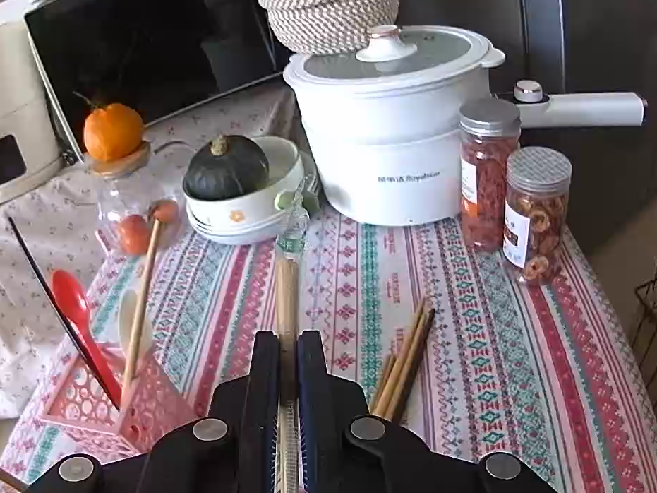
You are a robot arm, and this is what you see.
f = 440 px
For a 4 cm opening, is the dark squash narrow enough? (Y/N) N
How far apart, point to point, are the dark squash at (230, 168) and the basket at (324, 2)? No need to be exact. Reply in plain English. A string stretched from the dark squash at (230, 168) to the basket at (324, 2) would measure 21 cm.
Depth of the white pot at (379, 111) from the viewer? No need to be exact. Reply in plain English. In camera coordinates, the white pot at (379, 111) has a depth of 38 cm.
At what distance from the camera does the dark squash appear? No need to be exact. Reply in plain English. The image puts the dark squash at a depth of 49 cm.
